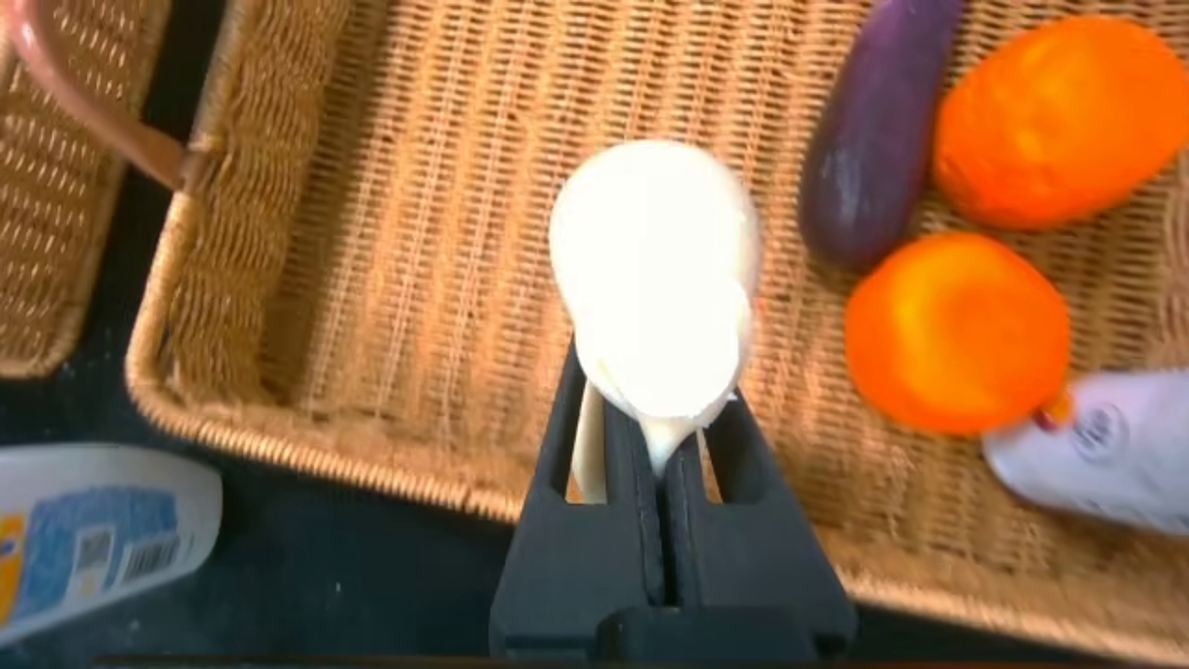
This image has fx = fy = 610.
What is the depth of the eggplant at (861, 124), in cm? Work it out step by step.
True span ~ 4.0 cm
Edge pixels: (824, 116), (929, 140)
Span in the image = sqrt((929 - 824)**2 + (140 - 116)**2) = 108 px
Distance = focal length * true span / span in the image = 610 * 4.0 / 108 = 22.6 cm
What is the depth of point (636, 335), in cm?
7.9
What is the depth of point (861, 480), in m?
0.254
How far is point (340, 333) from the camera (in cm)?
27.6
